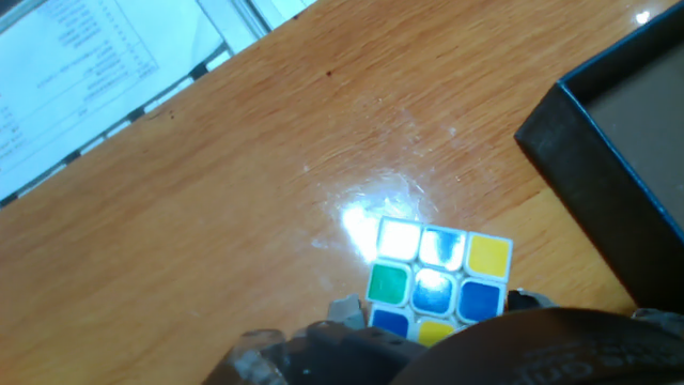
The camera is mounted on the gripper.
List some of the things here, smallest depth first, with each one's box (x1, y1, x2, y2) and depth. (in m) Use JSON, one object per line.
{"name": "black box", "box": [515, 2, 684, 313], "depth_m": 0.215}
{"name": "white printed paper", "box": [0, 0, 222, 200], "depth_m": 0.295}

